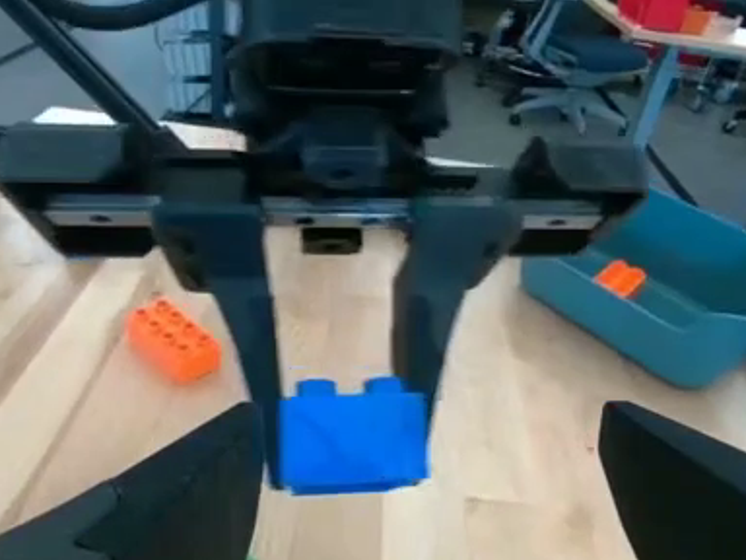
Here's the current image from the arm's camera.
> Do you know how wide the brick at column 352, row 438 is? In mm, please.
Best guess: 24 millimetres.
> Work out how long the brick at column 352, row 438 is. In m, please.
About 0.04 metres, I think.
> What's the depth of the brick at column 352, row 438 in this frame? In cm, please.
I'd say 15 centimetres.
